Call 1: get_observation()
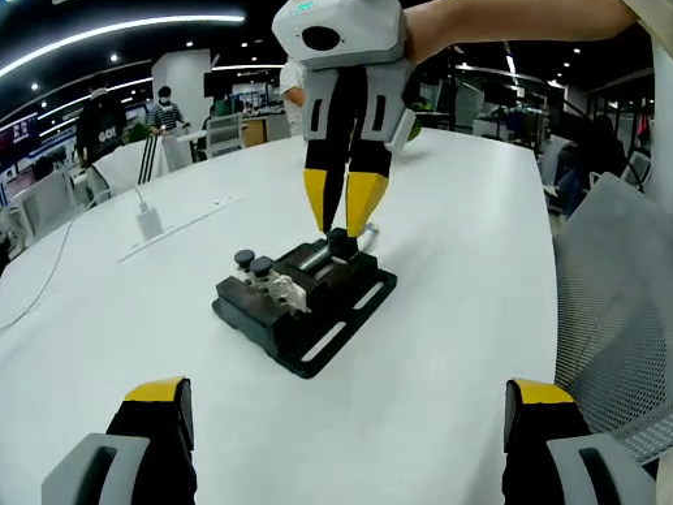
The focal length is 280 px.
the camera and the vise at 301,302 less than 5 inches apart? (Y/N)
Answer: N
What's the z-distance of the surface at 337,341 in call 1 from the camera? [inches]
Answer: 8.5 inches
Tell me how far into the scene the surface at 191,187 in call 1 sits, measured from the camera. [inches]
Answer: 26.5 inches
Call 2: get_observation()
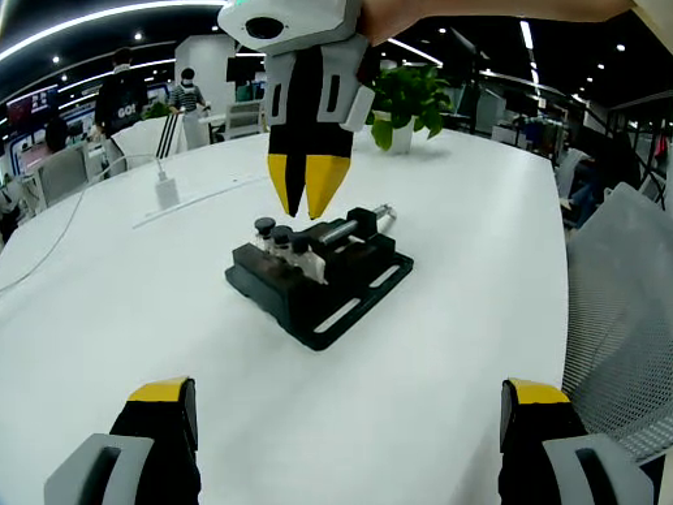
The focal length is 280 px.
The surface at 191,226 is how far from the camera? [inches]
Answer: 14.3 inches
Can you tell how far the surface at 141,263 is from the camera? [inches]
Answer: 11.1 inches
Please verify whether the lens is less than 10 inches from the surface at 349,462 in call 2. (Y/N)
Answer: Y
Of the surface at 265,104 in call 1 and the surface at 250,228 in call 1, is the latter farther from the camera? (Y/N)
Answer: N
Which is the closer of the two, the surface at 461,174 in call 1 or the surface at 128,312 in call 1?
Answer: The surface at 128,312 in call 1
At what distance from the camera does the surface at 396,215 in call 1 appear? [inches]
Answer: 17.3 inches
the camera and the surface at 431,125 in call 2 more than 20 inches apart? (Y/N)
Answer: Y
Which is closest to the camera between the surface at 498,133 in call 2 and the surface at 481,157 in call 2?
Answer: The surface at 481,157 in call 2
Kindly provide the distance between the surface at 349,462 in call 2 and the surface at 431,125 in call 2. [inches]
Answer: 32.3 inches
